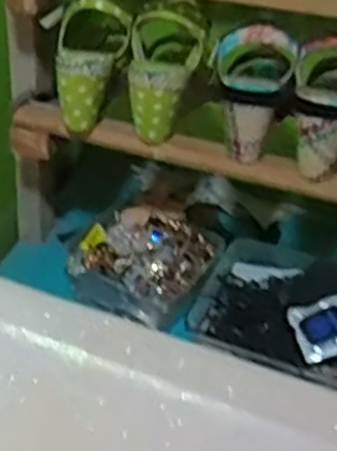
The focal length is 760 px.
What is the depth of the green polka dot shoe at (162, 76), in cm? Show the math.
Edges: (175, 11), (142, 141)
Real size across the line of sight ≈ 14.2 cm
Size in pixels = sqrt((175 - 142)^2 + (141 - 11)^2) = 134 px
Depth = focal length * real size / size in pixels = 760 * 14.2 / 134 = 80.5 cm
